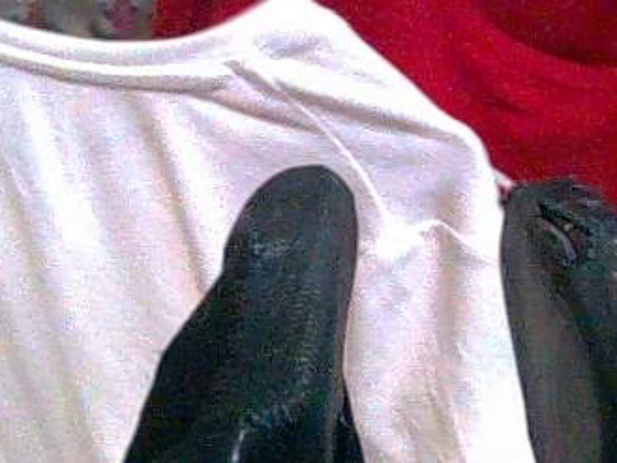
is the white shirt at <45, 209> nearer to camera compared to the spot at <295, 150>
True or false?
false

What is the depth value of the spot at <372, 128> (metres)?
~0.250 metres

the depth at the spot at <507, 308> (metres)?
~0.093 metres

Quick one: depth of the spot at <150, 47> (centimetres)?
~26.0 centimetres

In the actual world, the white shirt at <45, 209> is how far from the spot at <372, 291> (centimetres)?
~14.9 centimetres

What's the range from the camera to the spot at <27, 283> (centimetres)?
~38.0 centimetres

